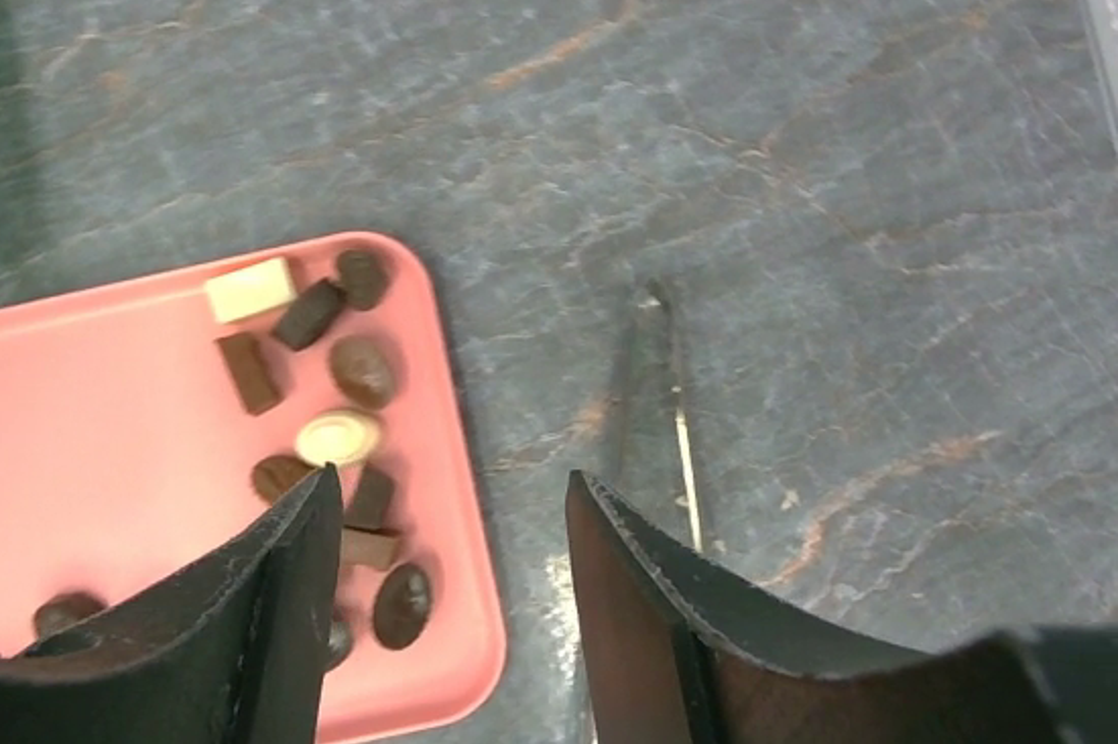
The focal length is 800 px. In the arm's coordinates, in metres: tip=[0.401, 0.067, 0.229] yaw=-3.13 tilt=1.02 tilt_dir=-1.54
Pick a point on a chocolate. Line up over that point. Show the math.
Chocolate: at (244, 358)
Where the gripper would land: (476, 499)
Offset right in the image ≈ -0.101 m
Offset up in the image ≈ 0.062 m
Image right, in the arm's axes = (cos(yaw), sin(yaw)) = (cos(-3.13), sin(-3.13)) = (-1.000, -0.012)
Image up, in the arm's axes = (-sin(yaw), cos(yaw)) = (0.012, -1.000)
Move = offset right × image right + offset up × image up = -0.101 × (-1.000, -0.012) + 0.062 × (0.012, -1.000) = (0.102, -0.061) m
Target = tip + move = (0.401, 0.067) + (0.102, -0.061) = (0.503, 0.006) m
Length of the move = √(0.102² + (-0.061)²) = 0.119 m
Lined up before the move (within 0.02 m)? 0.119 ≥ 0.02, so no
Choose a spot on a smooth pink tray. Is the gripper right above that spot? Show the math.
Smooth pink tray: at (17, 454)
Where the gripper would land: (476, 499)
Offset right in the image ≈ -0.212 m
Offset up in the image ≈ 0.021 m
Image right, in the arm's axes = (cos(yaw), sin(yaw)) = (cos(-3.13), sin(-3.13)) = (-1.000, -0.012)
Image up, in the arm's axes = (-sin(yaw), cos(yaw)) = (0.012, -1.000)
Move = offset right × image right + offset up × image up = -0.212 × (-1.000, -0.012) + 0.021 × (0.012, -1.000) = (0.212, -0.018) m
Target = tip + move = (0.401, 0.067) + (0.212, -0.018) = (0.613, 0.049) m
Length of the move = √(0.212² + (-0.018)²) = 0.213 m
Lined up (within 0.02 m)? 0.213 ≥ 0.02, so no
